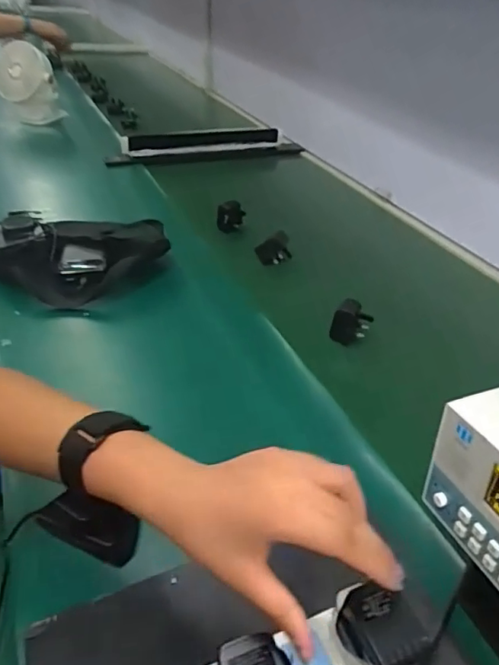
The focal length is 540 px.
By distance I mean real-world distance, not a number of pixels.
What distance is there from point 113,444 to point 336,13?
4.118 ft

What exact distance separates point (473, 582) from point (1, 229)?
0.793 meters

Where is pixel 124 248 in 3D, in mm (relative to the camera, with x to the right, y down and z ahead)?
(-189, -127, 822)

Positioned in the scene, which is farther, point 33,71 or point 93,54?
point 93,54

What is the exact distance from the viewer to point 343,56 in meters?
1.428

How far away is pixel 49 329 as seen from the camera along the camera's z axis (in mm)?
752

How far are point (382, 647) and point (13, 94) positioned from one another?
153.3 cm

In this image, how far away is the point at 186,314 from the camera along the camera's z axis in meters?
0.739

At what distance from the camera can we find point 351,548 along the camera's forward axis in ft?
1.013

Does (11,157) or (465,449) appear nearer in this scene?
(465,449)

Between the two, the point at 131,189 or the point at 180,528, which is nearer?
the point at 180,528

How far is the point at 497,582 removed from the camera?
320mm

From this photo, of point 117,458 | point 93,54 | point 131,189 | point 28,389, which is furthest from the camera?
point 93,54

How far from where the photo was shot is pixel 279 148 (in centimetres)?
138.4

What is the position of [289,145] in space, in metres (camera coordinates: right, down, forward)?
(0.104, -0.483, 1.377)

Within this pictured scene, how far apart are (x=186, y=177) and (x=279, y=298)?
0.429 meters

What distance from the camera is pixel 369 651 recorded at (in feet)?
1.073

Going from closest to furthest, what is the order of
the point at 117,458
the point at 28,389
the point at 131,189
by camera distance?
the point at 117,458 < the point at 28,389 < the point at 131,189

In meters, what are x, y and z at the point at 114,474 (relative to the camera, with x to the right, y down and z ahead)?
(-0.086, 0.090, 0.351)

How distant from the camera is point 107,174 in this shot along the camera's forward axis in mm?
1210

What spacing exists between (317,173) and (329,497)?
1123 millimetres

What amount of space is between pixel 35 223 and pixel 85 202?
34.0 centimetres

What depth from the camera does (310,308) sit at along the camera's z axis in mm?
1117
